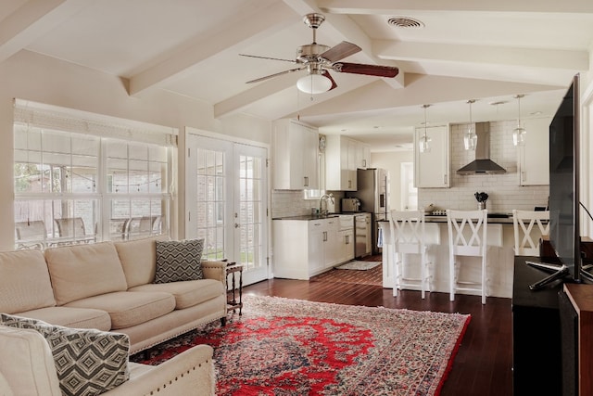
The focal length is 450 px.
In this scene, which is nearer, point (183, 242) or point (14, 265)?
point (14, 265)

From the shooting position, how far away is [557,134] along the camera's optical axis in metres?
2.64

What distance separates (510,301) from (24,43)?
533cm

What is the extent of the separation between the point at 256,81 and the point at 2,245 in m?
2.34

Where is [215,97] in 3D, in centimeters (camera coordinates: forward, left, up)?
(559, 100, 124)

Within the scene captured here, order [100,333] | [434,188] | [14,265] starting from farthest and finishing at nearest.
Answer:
[434,188]
[14,265]
[100,333]

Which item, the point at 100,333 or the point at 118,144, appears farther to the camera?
the point at 118,144

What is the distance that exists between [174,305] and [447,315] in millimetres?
2666

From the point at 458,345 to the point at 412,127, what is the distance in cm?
494

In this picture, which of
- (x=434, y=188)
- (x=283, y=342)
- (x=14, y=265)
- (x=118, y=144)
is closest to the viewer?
(x=14, y=265)

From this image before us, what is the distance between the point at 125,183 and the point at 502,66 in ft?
12.9

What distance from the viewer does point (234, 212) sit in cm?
612

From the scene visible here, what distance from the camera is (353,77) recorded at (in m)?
5.82

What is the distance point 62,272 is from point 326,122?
486cm

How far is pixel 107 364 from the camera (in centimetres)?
149

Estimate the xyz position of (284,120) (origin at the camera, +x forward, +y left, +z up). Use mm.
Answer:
(6902, 177, 1188)

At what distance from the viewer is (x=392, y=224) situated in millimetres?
5621

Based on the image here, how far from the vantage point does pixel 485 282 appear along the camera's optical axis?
17.4ft

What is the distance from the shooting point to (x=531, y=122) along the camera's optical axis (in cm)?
704

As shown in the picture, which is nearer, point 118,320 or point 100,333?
point 100,333

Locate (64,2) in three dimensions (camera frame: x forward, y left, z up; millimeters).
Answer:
(2898, 1487, 1253)

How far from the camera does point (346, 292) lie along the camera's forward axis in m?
5.79

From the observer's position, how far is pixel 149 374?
162 centimetres
